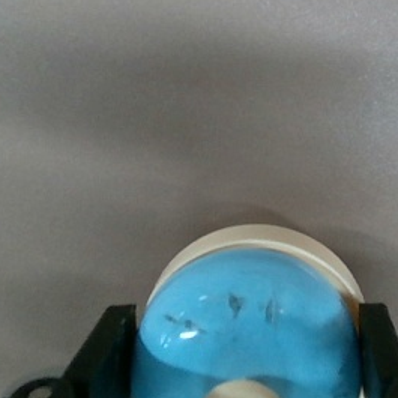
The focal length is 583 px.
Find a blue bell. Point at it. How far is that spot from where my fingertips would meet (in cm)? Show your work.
Where the fingertips would meet: at (245, 329), depth: about 16.4 cm
Blue bell: at (247, 355), depth: about 12.7 cm
Forward = object depth - fingertip depth = 12.7 - 16.4 = -3.7 cm
Right of the fingertips: about 0.3 cm
Down from the fingertips: about -0.8 cm
Straight-line distance = sqrt(forward^2 + right^2 + down^2) = sqrt((-3.7)^2 + 0.3^2 + (-0.8)^2) = 3.8 cm
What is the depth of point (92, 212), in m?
0.19
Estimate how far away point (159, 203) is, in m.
0.19
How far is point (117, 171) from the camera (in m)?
0.19
